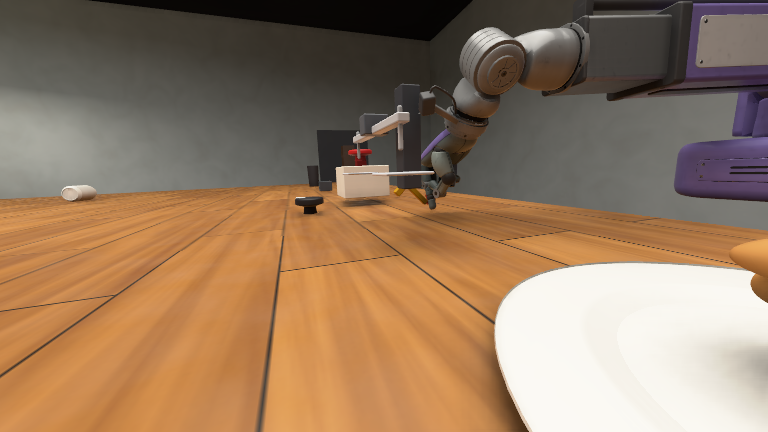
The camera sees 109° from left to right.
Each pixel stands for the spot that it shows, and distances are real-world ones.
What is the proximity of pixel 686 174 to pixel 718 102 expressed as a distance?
2359mm

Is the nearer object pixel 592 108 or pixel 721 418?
pixel 721 418

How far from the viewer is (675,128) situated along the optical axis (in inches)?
81.58

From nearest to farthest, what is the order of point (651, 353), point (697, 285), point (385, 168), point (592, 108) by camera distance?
1. point (651, 353)
2. point (697, 285)
3. point (385, 168)
4. point (592, 108)

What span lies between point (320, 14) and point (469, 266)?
206.92 inches

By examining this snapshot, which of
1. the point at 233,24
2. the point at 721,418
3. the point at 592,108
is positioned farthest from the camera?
the point at 233,24

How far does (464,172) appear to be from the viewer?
4.643 metres

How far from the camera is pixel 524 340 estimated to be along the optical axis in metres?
0.121

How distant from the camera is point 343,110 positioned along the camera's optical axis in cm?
501.0

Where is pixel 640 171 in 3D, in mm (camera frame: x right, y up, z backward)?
(2155, 374, -2303)

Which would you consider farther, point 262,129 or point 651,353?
point 262,129

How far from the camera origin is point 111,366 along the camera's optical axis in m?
0.132

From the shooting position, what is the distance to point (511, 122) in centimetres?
357.8

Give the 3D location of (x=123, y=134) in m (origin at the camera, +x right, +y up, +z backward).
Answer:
(-3.864, 1.209, -4.066)

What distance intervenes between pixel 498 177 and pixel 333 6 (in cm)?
351.2

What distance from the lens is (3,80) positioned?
3596mm

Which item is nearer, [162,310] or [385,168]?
[162,310]

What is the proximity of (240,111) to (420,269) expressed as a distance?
5187mm

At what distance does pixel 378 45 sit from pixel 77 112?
4.693 metres

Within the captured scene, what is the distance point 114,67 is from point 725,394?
5940 mm

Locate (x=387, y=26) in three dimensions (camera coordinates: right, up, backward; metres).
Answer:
(0.060, 3.261, -4.717)

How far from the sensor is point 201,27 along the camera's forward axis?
13.694 feet

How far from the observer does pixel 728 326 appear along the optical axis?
5.37 inches
